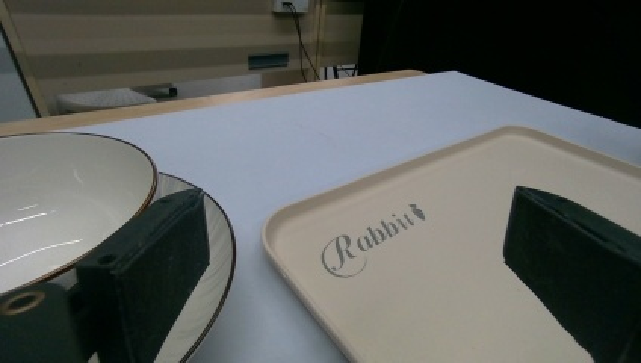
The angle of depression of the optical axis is 33 degrees.
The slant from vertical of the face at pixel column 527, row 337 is 88 degrees.
